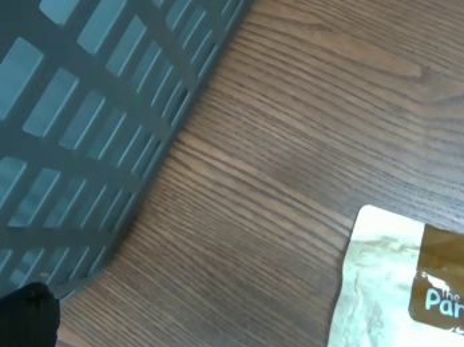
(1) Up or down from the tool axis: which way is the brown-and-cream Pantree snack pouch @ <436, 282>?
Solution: down
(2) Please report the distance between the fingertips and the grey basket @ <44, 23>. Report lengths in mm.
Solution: 116 mm
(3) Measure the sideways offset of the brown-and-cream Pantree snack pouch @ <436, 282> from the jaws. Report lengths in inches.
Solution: 3.8 in to the right
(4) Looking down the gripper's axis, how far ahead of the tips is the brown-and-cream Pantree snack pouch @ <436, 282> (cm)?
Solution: 13.3 cm
